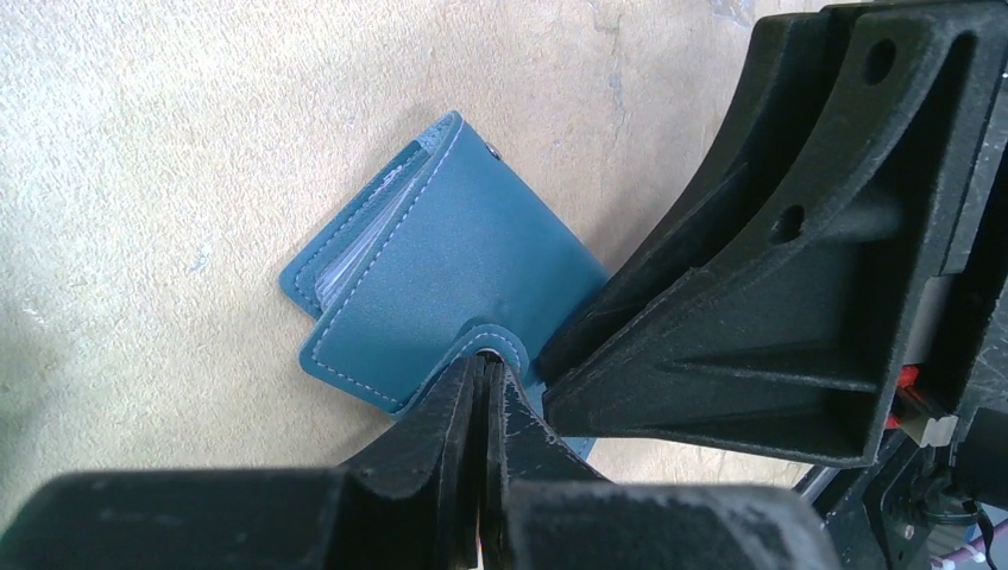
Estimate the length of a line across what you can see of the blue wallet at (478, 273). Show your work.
Actual size: about 8.0 cm
Opposite edges: (356, 396), (546, 206)
Apparent size = sqrt((546 - 356)^2 + (396 - 206)^2) = 269 px
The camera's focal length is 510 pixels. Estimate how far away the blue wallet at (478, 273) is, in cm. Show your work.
Distance from the camera = focal length * actual size / apparent size = 510 * 8.0 / 269 = 15.2 cm
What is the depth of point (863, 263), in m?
0.115
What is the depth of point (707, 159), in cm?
14.7
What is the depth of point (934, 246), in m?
0.100
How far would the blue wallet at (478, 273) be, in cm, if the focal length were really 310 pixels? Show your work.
Distance from the camera = focal length * actual size / apparent size = 310 * 8.0 / 269 = 9.2 cm
